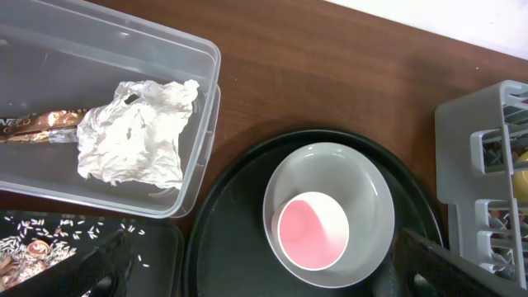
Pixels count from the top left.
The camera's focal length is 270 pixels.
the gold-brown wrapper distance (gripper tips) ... 32.5 cm.
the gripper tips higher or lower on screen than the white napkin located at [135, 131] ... Lower.
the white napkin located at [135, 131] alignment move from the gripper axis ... Left 14.2 cm, down 3.9 cm.
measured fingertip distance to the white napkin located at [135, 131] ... 24.9 cm.
